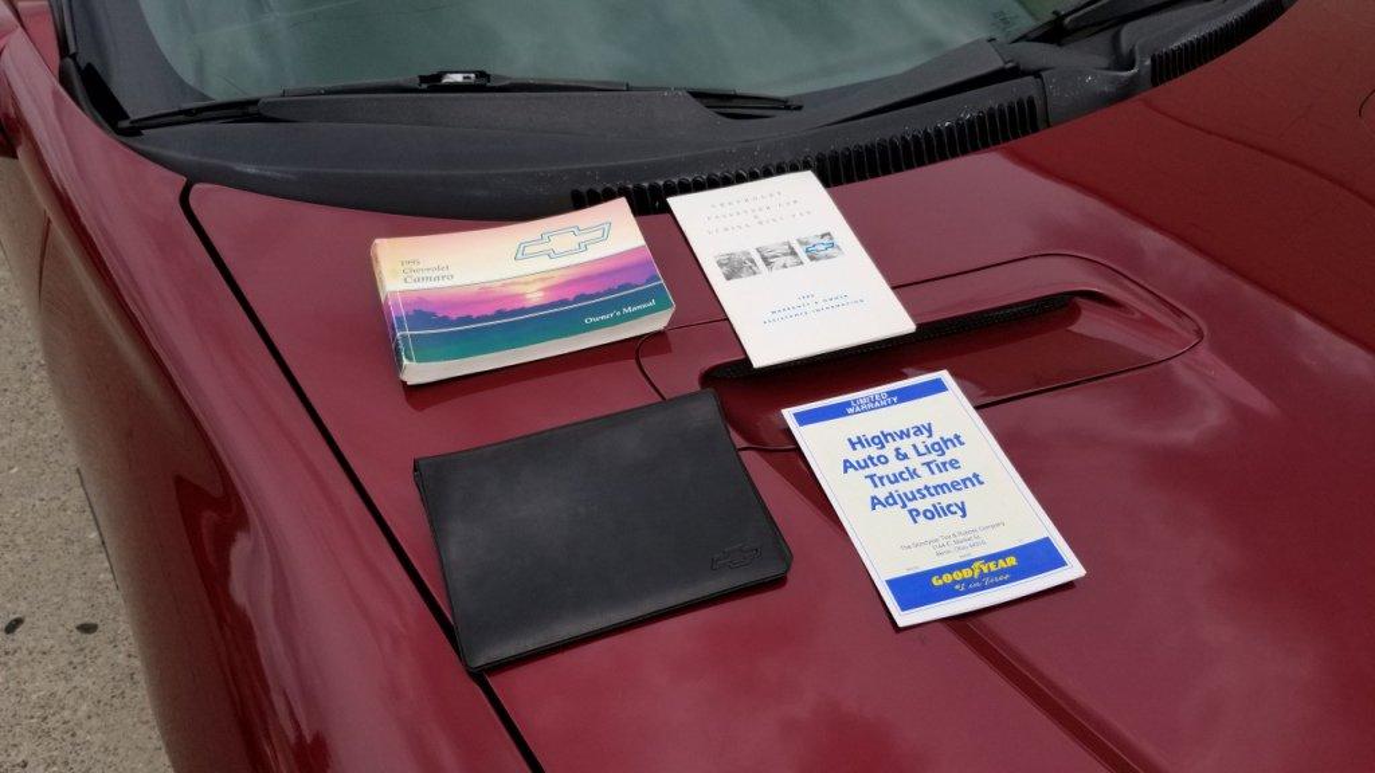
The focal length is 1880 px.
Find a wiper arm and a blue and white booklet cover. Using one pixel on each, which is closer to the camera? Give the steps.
Wiper arm: at (446, 87), depth ≈ 157.1 cm
Blue and white booklet cover: at (929, 498), depth ≈ 135.3 cm
Depths: 135.3 < 157.1
Answer: blue and white booklet cover
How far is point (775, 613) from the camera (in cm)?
124.8
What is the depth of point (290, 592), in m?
1.241
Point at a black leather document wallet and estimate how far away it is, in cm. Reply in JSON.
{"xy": [594, 528], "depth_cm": 128.2}
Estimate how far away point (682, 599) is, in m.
1.247
